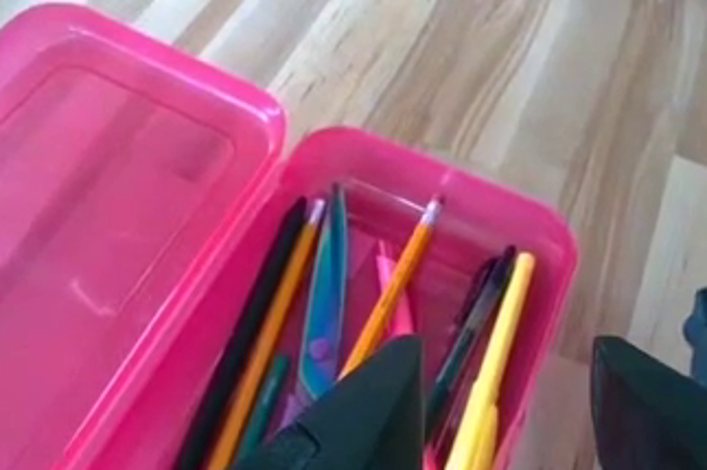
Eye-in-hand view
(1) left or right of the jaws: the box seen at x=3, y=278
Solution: Left!
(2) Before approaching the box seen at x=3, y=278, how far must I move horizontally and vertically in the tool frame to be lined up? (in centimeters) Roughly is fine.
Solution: It's 21 centimeters left and 6 centimeters down.
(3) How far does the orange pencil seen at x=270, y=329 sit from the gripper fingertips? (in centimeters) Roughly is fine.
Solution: I'd put it at 23 centimeters.
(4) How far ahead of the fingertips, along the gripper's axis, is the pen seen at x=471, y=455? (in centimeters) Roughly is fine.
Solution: Around 14 centimeters to go.
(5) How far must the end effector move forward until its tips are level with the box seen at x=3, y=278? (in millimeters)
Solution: 194 millimeters.
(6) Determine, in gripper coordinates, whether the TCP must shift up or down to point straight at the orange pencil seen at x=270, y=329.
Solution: Shift down.
